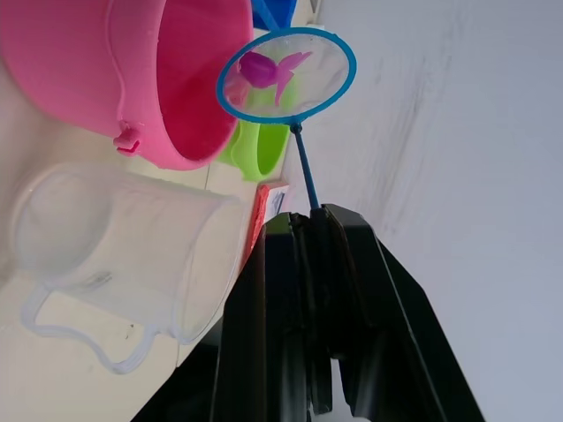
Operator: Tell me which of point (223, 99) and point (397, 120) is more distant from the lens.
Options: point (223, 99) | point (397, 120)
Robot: point (397, 120)
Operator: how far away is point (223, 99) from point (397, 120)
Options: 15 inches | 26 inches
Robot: 26 inches
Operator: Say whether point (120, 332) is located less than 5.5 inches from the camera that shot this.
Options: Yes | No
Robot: No
